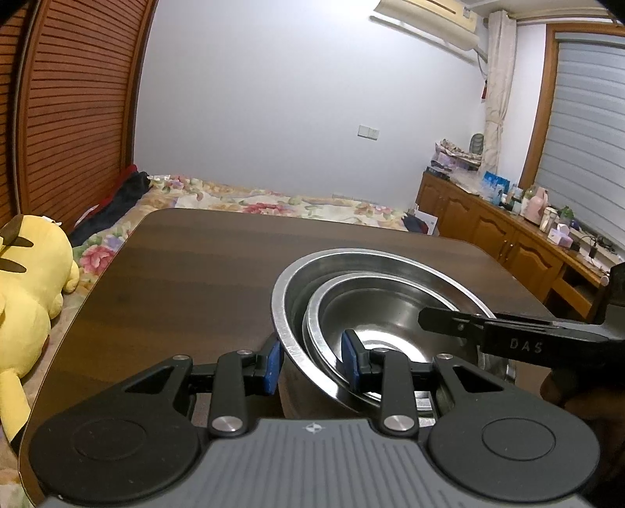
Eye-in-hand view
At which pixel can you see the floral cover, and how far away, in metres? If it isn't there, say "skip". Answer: x=274, y=199, 1.4 m
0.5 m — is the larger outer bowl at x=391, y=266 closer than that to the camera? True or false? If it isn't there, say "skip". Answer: True
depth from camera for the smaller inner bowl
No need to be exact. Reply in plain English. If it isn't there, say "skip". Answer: Maybe 0.2 m.
